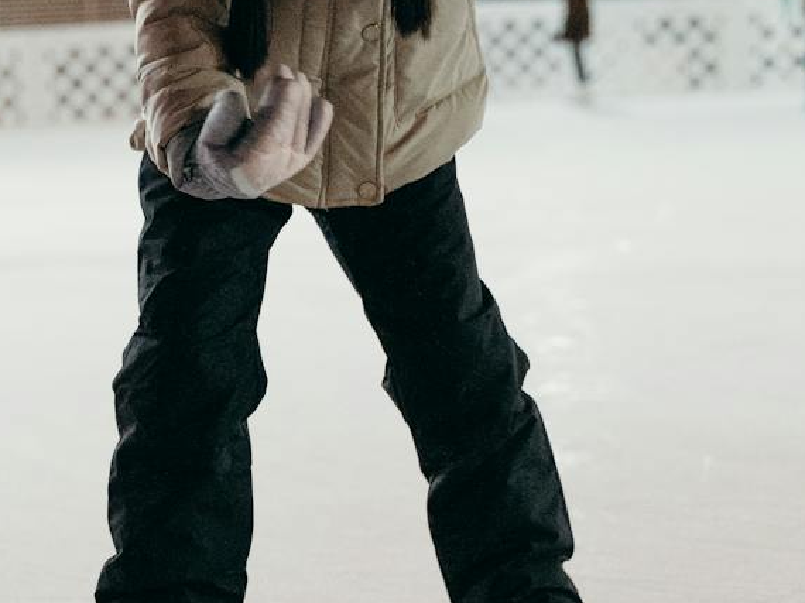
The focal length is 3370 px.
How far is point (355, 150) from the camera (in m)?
2.997
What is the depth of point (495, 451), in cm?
317.3
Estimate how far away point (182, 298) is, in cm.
304.6
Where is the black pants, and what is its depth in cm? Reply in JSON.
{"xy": [225, 387], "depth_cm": 309.0}
